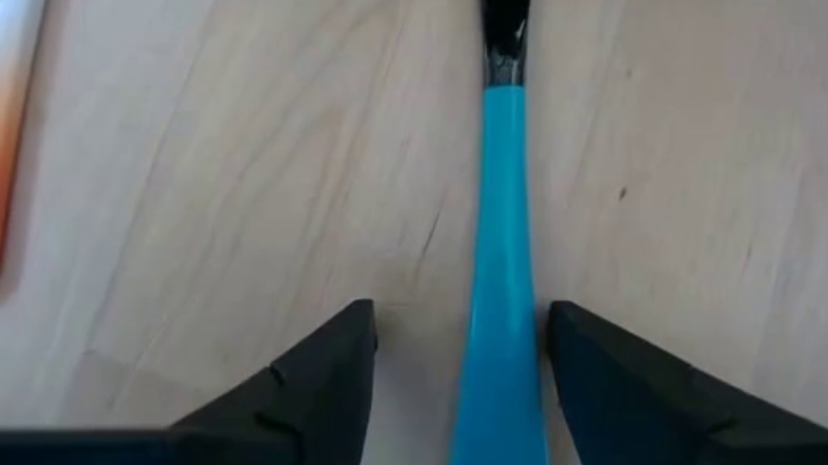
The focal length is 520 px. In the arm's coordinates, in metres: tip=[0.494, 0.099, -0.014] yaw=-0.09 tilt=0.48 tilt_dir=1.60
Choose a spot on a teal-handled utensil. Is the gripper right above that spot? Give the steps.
Teal-handled utensil: pixel (500, 272)
Going straight down, the gripper lands at: (470, 326)
Offset right in the picture ~ 0.005 m
Offset up in the picture ~ 0.010 m
Picture right, in the arm's axes = (cos(yaw), sin(yaw)) = (cos(-0.09), sin(-0.09)) = (0.996, -0.090)
Picture up, in the arm's axes = (-sin(yaw), cos(yaw)) = (0.090, 0.996)
Move = offset right * picture right + offset up * picture up = 0.005 * (0.996, -0.090) + 0.010 * (0.090, 0.996) = (0.006, 0.010) m
Goal = tip + move = (0.494, 0.099) + (0.006, 0.010) = (0.500, 0.109) m
Length of the move = sqrt(0.006**2 + 0.010**2) = 0.012 m
Lined up (within 0.02 m)? 0.012 < 0.02, so yes
